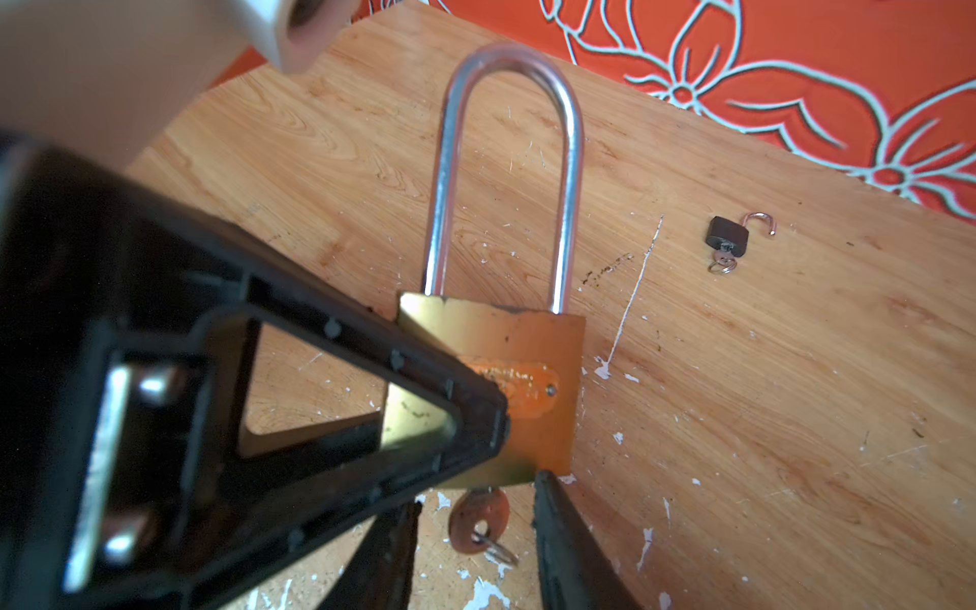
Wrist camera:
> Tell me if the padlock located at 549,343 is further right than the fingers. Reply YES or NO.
YES
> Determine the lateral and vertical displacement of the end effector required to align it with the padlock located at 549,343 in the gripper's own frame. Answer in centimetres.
The gripper should go 2.2 cm to the right and 3.2 cm up.
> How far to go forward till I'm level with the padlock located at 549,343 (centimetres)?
Something like 1.9 cm.
